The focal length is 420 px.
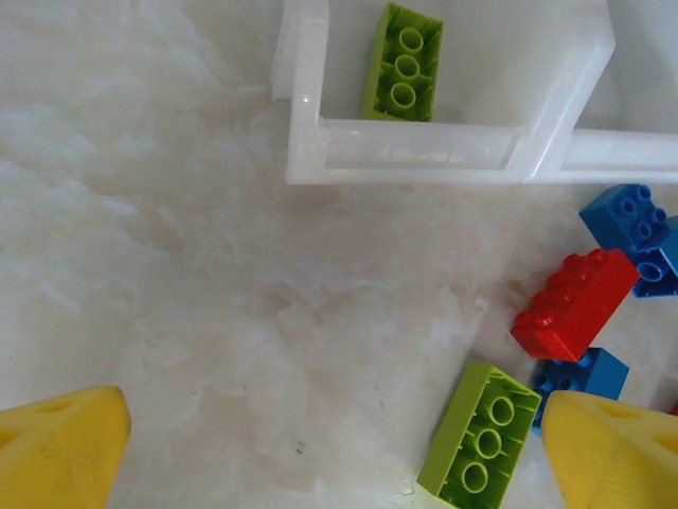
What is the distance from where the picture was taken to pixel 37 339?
169 millimetres

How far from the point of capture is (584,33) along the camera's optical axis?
0.168 meters

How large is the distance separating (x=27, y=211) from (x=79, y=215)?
0.020 m

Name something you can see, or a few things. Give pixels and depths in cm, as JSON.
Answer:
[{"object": "red lego", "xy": [572, 302], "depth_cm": 20.4}, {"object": "containers", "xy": [625, 154], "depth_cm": 21.5}, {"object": "end bin", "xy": [408, 148], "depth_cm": 18.1}, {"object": "lime green lego", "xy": [482, 435], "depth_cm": 19.5}]

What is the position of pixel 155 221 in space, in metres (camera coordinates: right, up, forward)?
(-0.080, 0.017, 0.188)

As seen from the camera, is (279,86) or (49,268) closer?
(49,268)

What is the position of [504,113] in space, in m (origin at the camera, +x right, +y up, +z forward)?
(0.086, 0.072, 0.207)

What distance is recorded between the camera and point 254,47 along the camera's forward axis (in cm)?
21.5

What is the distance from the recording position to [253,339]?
19.1 centimetres

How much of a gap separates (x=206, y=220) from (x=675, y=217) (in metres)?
0.263

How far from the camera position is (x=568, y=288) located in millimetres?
210

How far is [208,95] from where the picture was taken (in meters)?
0.204

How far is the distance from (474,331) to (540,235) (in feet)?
0.238

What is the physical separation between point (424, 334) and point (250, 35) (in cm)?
17.9

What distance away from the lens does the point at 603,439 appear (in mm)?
75

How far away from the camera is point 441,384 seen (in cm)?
21.0

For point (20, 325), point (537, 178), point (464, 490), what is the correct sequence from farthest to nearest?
1. point (537, 178)
2. point (464, 490)
3. point (20, 325)
